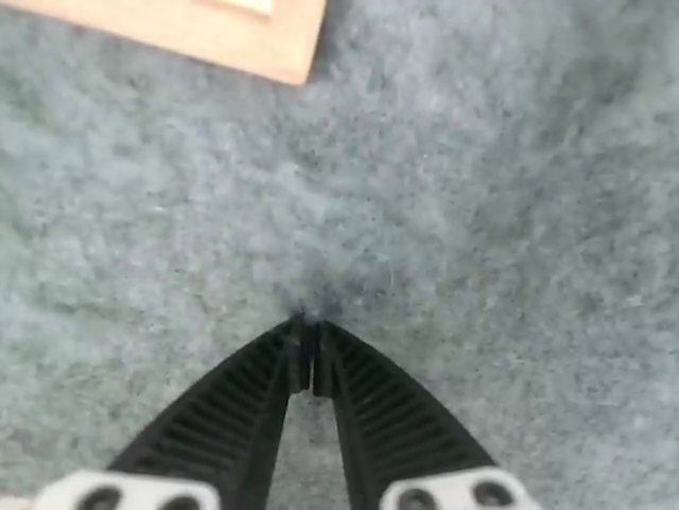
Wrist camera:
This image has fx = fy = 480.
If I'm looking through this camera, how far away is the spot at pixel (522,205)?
about 0.114 metres
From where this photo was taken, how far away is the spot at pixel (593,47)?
about 0.105 metres
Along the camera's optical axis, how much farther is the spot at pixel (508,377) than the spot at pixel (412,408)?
about 0.033 metres
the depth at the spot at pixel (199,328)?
about 0.117 metres
